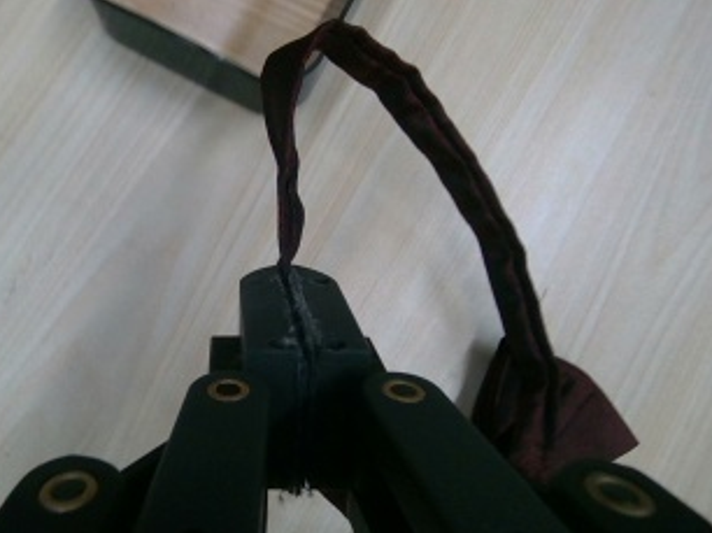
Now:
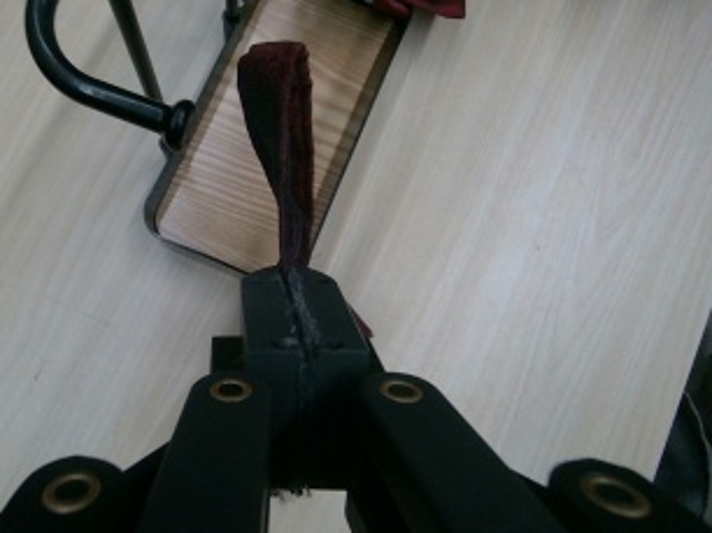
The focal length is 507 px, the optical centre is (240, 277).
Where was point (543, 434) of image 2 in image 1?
[631, 354]
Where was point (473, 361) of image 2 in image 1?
[543, 244]
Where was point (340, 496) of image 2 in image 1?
hidden
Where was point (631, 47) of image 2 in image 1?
out of view
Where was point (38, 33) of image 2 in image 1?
moved
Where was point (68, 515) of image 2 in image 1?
on the gripper
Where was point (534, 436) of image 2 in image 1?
[618, 356]
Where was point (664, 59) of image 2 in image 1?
out of view
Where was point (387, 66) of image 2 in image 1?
out of view
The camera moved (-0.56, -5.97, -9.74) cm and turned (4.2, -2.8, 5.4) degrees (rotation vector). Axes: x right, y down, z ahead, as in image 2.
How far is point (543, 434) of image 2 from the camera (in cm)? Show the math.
Same point in image 1: (631, 354)
Lens distortion: small
Corrected for the turn = (631, 354) rotated by (-4.2, 2.8, -5.4) degrees = (685, 356)
Parallax in x = 685 - 543 = 142 px
Pixels from centre = 685 - 240 = 445 px
Depth = (focal length · move right - pixels from centre · move ahead) / parallax = (507 · (-0.56) - 445 · (-9.74)) / 142 = (-283.92 - (-4334.3)) / 142 = 4050.38 / 142 = 28.5 cm
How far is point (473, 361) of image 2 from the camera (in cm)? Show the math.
Same point in image 1: (543, 244)
Lens distortion: small
Corrected for the turn = (543, 244) rotated by (-4.2, 2.8, -5.4) degrees = (573, 250)
Parallax in y = 250 - 361 = -111 px
Pixels from centre = 250 - 277 = -27 px
Depth = (focal length · move down - pixels from centre · move ahead) / parallax = (507 · (-5.97) - (-27) · (-9.74)) / (-111) = (-3026.79 - 262.98) / (-111) = -3289.77 / (-111) = 29.6 cm
